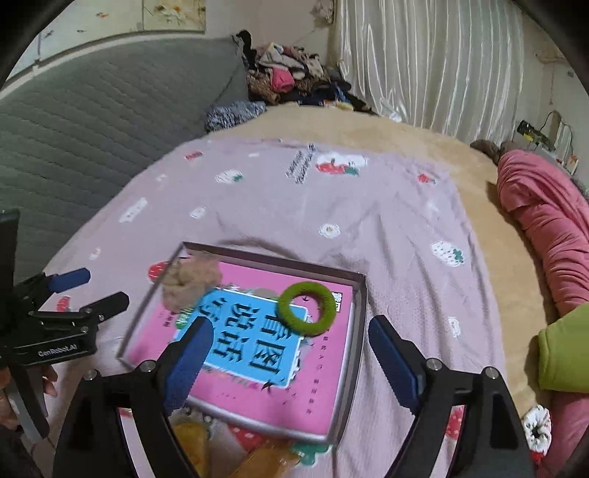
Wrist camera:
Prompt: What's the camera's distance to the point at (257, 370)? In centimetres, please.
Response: It's about 25.3 cm away.

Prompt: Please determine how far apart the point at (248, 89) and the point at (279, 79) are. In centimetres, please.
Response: ~23.8 cm

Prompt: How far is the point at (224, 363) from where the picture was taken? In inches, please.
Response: About 10.1 in.

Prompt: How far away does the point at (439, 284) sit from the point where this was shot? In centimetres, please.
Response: The depth is 31.6 cm.

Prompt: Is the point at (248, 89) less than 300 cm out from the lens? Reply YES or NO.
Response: YES.

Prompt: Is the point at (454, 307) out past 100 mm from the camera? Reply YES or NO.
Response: YES.

